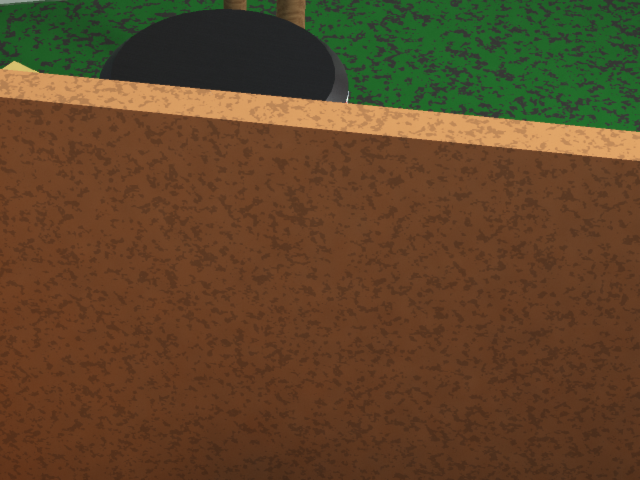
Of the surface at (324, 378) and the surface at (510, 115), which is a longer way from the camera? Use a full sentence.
In terms of distance to the camera, between the surface at (324, 378) and the surface at (510, 115) the larger belongs to the surface at (510, 115).
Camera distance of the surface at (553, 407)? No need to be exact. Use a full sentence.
The surface at (553, 407) appears at a camera distance of 46 centimetres.
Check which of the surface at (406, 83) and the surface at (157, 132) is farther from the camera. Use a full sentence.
In this photo, of the surface at (406, 83) and the surface at (157, 132), the more distant one is the surface at (406, 83).
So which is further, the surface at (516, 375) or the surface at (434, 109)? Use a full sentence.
Seen from the camera, of the surface at (516, 375) and the surface at (434, 109) the further one is the surface at (434, 109).
